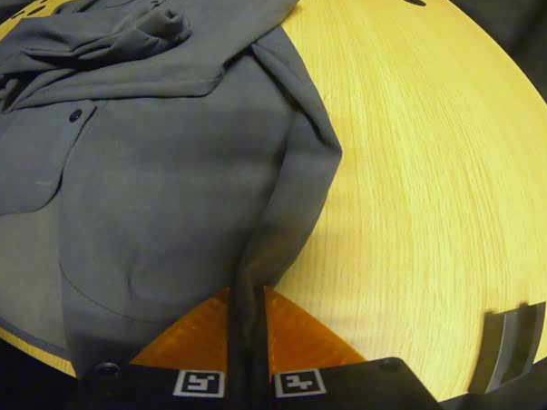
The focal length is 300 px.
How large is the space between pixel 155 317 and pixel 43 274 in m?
0.081

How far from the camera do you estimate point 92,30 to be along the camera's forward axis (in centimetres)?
17.9

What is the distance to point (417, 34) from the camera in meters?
0.289

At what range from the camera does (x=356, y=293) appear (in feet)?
0.472

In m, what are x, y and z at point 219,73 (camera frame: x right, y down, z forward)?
(-0.041, -0.120, 0.210)

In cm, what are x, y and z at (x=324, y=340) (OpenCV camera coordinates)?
(2.1, 5.9, 10.0)

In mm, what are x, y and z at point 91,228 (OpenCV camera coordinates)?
(-108, 19, 151)

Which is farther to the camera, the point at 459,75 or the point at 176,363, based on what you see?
the point at 459,75

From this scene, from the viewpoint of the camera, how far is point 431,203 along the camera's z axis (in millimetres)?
170

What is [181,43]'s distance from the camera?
223mm

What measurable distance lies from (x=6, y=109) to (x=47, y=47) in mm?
92

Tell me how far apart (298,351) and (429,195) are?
0.453ft

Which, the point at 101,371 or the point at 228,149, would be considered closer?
the point at 101,371

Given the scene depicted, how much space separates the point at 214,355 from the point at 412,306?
0.108m

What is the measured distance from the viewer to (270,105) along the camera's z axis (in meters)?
0.204

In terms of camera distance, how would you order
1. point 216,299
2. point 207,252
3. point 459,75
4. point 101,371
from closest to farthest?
1. point 101,371
2. point 216,299
3. point 207,252
4. point 459,75

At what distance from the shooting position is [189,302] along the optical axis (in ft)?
0.451

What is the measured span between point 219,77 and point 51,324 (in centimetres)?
23.9

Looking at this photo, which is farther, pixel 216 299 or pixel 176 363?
pixel 216 299

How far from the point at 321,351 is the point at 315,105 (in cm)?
17.8

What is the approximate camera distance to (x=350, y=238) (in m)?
0.159

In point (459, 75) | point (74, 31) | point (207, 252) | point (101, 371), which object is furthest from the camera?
point (459, 75)

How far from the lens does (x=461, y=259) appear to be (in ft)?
0.498
